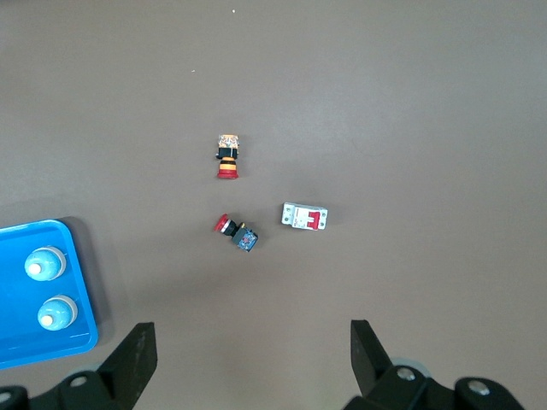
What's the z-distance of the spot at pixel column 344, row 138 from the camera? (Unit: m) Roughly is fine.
Around 0.62 m

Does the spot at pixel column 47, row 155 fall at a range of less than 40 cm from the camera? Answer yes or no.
No

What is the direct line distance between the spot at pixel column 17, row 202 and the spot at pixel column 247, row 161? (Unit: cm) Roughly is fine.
Around 44 cm

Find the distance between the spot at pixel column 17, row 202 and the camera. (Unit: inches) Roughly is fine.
Around 24 in

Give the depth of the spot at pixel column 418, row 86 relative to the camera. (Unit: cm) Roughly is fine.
Around 61 cm

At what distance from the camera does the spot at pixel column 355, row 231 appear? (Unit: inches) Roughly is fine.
Around 25 in

